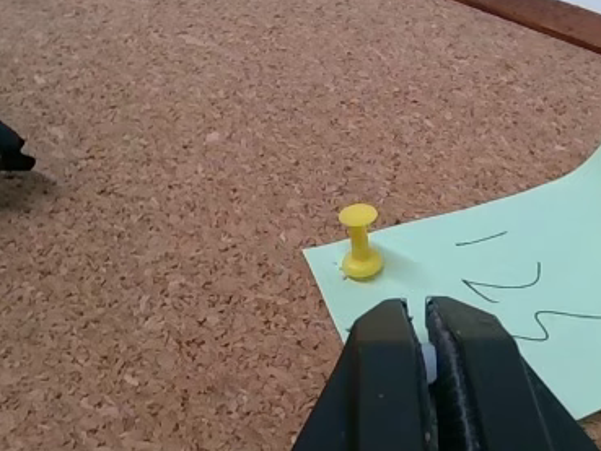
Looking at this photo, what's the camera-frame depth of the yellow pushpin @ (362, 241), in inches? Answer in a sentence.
In this image, the depth of the yellow pushpin @ (362, 241) is roughly 4.4 in.
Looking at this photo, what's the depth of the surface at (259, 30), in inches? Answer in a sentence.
In this image, the depth of the surface at (259, 30) is roughly 7.2 in.
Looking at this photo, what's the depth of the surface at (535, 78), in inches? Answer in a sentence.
In this image, the depth of the surface at (535, 78) is roughly 6.4 in.
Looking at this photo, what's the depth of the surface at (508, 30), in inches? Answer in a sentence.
In this image, the depth of the surface at (508, 30) is roughly 7.1 in.
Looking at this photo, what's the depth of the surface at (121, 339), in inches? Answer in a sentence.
In this image, the depth of the surface at (121, 339) is roughly 4.2 in.
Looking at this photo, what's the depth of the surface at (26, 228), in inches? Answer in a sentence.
In this image, the depth of the surface at (26, 228) is roughly 5.1 in.
